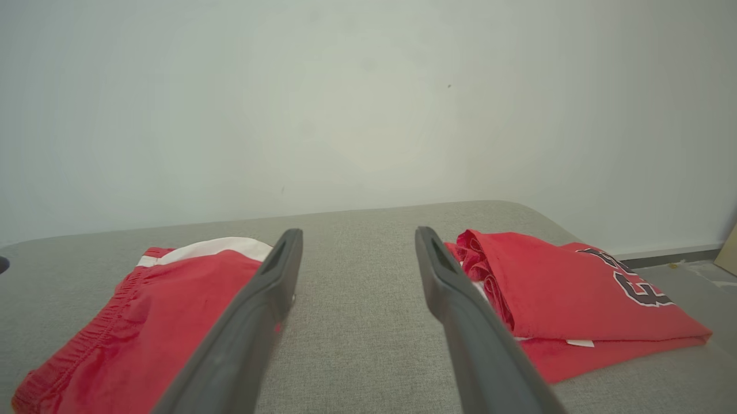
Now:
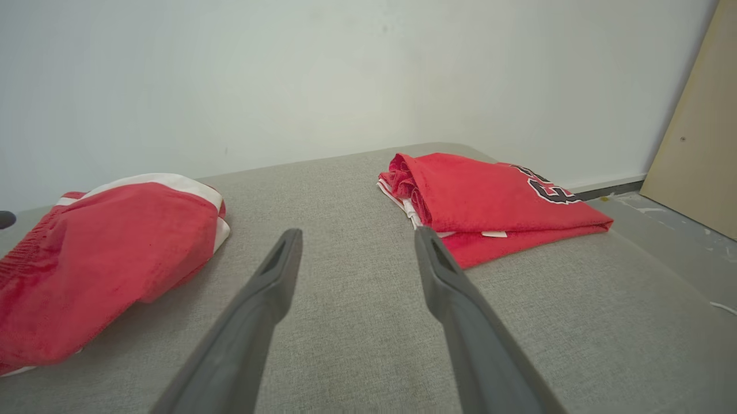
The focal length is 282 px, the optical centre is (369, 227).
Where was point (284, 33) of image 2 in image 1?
[352, 88]
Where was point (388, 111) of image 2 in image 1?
[445, 163]
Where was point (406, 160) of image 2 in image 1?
[478, 239]
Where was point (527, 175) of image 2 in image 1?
[611, 266]
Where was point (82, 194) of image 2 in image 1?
[161, 253]
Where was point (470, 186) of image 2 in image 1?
[551, 280]
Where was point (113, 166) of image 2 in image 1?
[181, 198]
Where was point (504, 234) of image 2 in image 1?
[591, 344]
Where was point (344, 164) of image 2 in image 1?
[402, 222]
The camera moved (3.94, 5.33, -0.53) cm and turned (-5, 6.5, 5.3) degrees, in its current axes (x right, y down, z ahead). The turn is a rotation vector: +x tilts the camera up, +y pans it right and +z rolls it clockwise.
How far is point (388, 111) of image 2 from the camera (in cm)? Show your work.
In image 1: (445, 163)
Lens distortion: small
Corrected for the turn = (445, 163) rotated by (5, -6.5, -5.3) degrees = (406, 133)
Parallax in y = 133 - 111 = 22 px
Pixels from centre = 133 - 227 = -94 px
Depth = (focal length * move down - pixels from centre * move ahead) / parallax = (282 * 5.33 - (-94) * (-0.53)) / 22 = (1503.06 - 49.82) / 22 = 1453.24 / 22 = 66.1 cm
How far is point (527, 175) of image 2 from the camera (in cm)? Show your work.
In image 1: (611, 266)
Lens distortion: small
Corrected for the turn = (611, 266) rotated by (5, -6.5, -5.3) degrees = (560, 220)
Parallax in y = 220 - 175 = 45 px
Pixels from centre = 220 - 227 = -7 px
Depth = (focal length * move down - pixels from centre * move ahead) / parallax = (282 * 5.33 - (-7) * (-0.53)) / 45 = (1503.06 - 3.71) / 45 = 1499.35 / 45 = 33.3 cm
